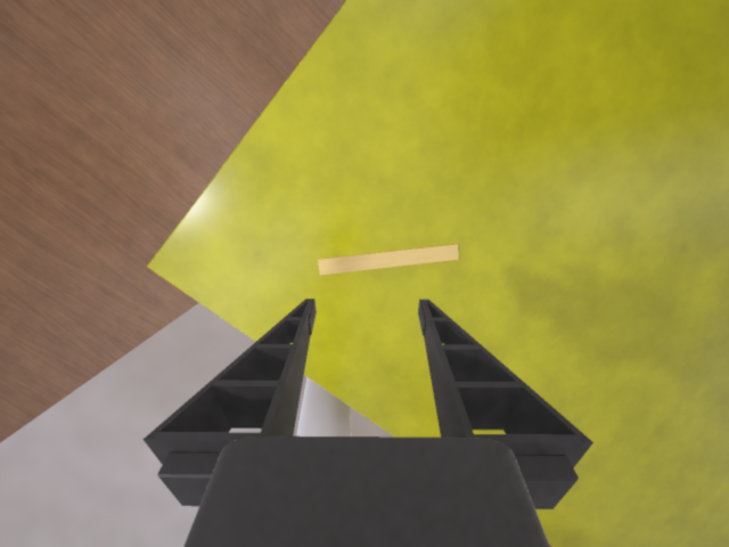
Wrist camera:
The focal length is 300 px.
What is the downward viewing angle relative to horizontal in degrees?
76°
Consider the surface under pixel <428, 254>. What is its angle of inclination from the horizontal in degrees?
1°
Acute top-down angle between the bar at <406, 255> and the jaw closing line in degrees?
5°
